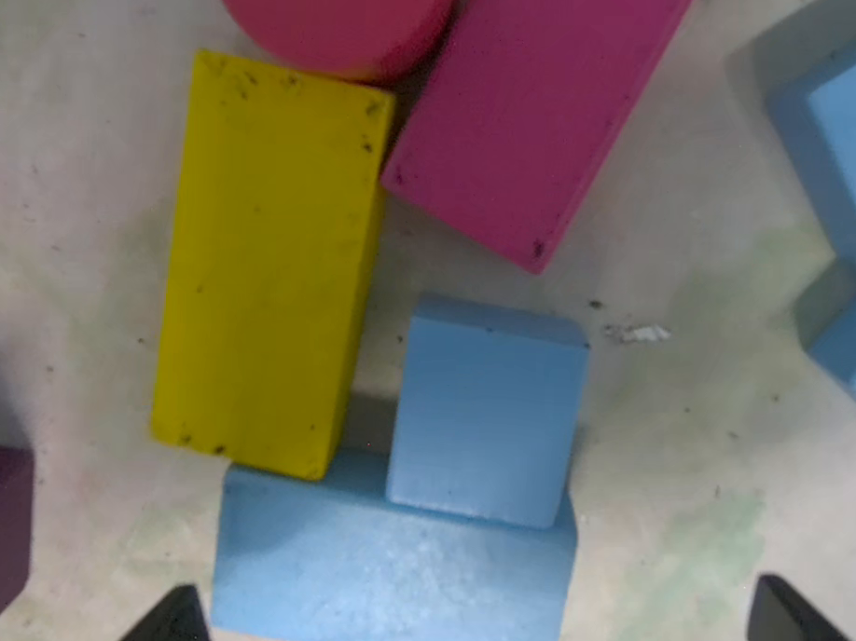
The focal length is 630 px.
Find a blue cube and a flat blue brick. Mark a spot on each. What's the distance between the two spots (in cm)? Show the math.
Blue cube: at (486, 414), depth ≈ 10.1 cm
Flat blue brick: at (392, 567), depth ≈ 10.5 cm
Difference in the image plane ≈ 2.9 cm
Depth difference = 10.5 − 10.1 = 0.4 cm
Distance = √(difference in the image plane² + depth difference²) = √(2.9² + 0.4²) = 2.9 cm
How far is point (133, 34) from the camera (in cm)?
10.7
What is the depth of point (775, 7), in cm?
10.3
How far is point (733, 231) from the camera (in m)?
0.109
